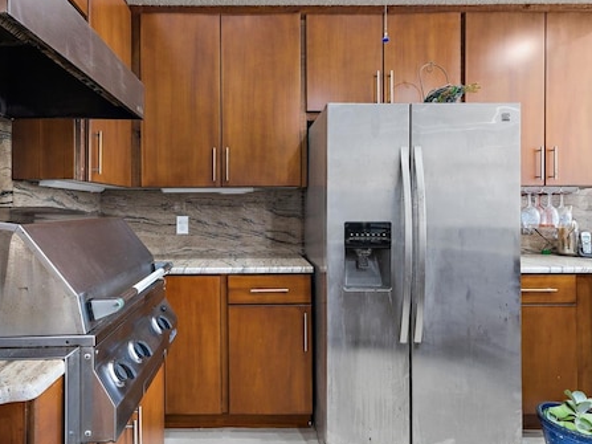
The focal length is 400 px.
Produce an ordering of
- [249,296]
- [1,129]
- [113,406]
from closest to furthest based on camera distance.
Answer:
[113,406], [1,129], [249,296]

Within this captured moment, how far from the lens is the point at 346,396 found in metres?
2.03

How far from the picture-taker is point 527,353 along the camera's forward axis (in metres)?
2.37

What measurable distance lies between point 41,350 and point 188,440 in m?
1.63

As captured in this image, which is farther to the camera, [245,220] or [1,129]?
[245,220]

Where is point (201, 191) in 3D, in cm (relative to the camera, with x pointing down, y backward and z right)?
(-21, -270, -65)

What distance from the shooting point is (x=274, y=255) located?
2796 millimetres

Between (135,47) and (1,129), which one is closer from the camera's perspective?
(1,129)

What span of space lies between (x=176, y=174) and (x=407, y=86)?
59.3 inches

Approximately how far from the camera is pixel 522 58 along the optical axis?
2.56 metres

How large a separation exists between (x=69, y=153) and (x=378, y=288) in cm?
158

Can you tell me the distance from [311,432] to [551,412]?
118 cm

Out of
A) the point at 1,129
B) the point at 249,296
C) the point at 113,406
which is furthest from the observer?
the point at 249,296

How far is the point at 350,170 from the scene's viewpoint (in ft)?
6.46

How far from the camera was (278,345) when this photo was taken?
230 cm

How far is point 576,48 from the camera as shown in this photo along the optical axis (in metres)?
2.59

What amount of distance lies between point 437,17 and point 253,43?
113cm

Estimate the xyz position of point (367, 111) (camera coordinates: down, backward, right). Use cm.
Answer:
(-53, -196, 34)

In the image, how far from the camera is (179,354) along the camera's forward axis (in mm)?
2242

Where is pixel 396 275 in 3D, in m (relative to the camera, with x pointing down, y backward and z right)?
(0.25, -1.98, 0.47)

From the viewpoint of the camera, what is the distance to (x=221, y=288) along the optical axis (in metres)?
2.26

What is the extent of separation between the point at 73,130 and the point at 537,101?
2624 mm

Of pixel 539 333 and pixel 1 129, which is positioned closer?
pixel 1 129
